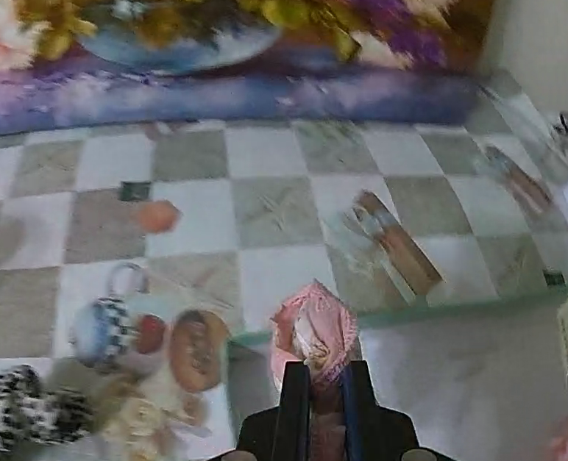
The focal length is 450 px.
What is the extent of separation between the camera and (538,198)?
382mm

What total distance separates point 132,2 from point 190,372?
11.06 inches

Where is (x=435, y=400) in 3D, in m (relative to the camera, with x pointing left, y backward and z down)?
(-0.091, -0.249, 0.103)

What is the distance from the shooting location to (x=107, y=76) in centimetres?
35.0

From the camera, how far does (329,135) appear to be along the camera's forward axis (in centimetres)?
39.7

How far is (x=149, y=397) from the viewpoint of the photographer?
237 mm

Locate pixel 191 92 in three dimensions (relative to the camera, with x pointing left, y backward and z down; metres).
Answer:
(0.081, -0.375, -0.120)

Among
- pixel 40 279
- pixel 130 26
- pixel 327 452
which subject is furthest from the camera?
pixel 130 26

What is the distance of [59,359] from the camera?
9.57 inches

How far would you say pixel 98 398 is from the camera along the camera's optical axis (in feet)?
0.761

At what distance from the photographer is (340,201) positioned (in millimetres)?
343

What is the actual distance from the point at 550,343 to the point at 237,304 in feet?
0.741

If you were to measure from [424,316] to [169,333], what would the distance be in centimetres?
15.8

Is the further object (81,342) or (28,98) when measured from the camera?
(28,98)

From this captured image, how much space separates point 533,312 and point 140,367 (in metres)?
0.273

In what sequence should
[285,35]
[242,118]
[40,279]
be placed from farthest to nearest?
[242,118] > [285,35] > [40,279]

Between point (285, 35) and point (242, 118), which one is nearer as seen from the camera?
point (285, 35)

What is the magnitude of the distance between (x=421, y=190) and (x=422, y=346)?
143 mm

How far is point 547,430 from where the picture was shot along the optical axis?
23.9 cm

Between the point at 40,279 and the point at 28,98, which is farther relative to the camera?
the point at 28,98

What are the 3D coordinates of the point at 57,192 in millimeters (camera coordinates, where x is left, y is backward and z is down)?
(177, -323, -32)

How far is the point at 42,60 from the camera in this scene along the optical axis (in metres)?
0.327

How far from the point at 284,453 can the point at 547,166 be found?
457 mm
